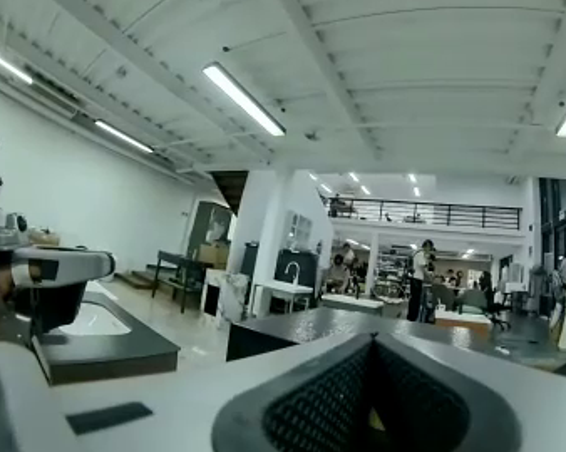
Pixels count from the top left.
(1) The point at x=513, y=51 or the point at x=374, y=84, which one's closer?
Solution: Between the point at x=374, y=84 and the point at x=513, y=51, the one more in the foreground is the point at x=513, y=51.
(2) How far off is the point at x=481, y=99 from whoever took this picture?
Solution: From where the picture was taken, the point at x=481, y=99 is about 1.73 metres away.
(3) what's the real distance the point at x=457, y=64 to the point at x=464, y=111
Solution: The point at x=457, y=64 and the point at x=464, y=111 are 0.70 metres apart.
